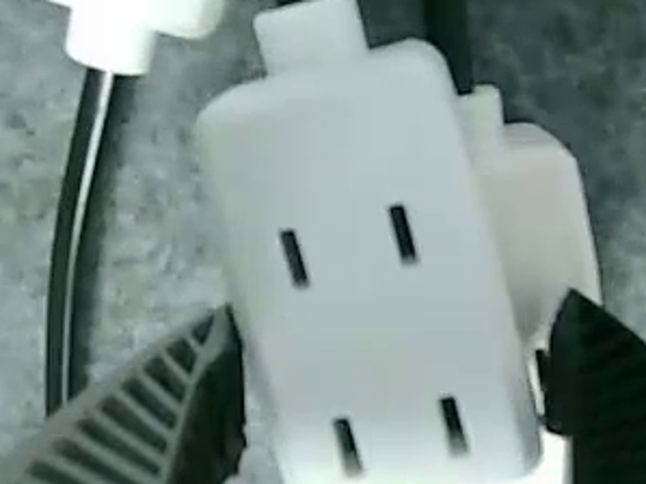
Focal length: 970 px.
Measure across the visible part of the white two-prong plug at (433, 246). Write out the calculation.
Physical size: about 4.6 cm
Endpoints: (233, 292), (584, 212)
Size in pixels = sqrt((584 - 233)^2 + (292 - 212)^2) = 360 px
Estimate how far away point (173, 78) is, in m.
0.138
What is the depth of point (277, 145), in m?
0.106
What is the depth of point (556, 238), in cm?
12.3
